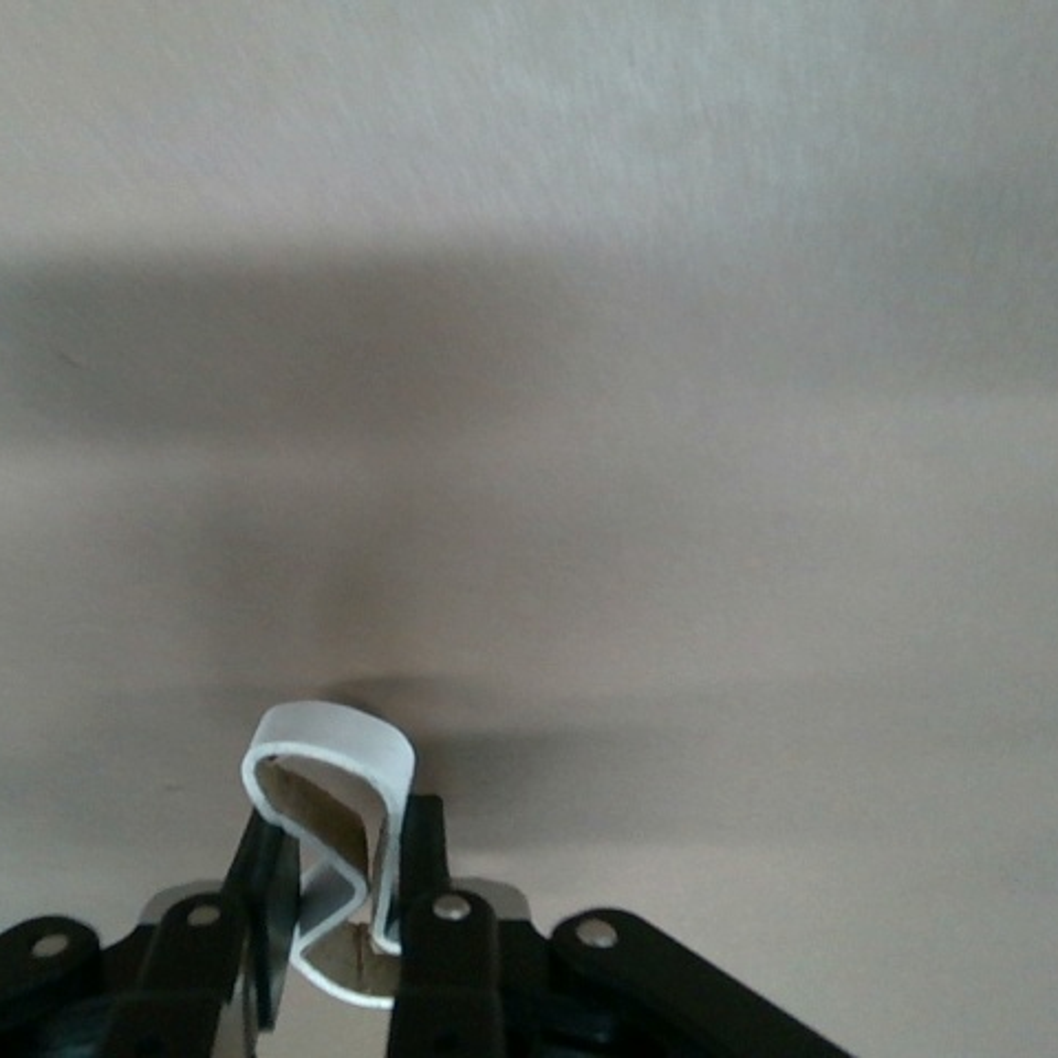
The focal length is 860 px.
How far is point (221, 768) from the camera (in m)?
0.167
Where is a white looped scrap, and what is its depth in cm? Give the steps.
Position in the image: (347, 957)
Edges: (312, 980), (333, 703)
Size in the image = √((333 - 312)² + (980 - 703)²) = 278 px
Actual size ≈ 5.2 cm
Depth = focal length · actual size / size in the image = 860 · 5.2 / 278 = 16.1 cm
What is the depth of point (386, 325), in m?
0.135
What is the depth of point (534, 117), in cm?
12.3
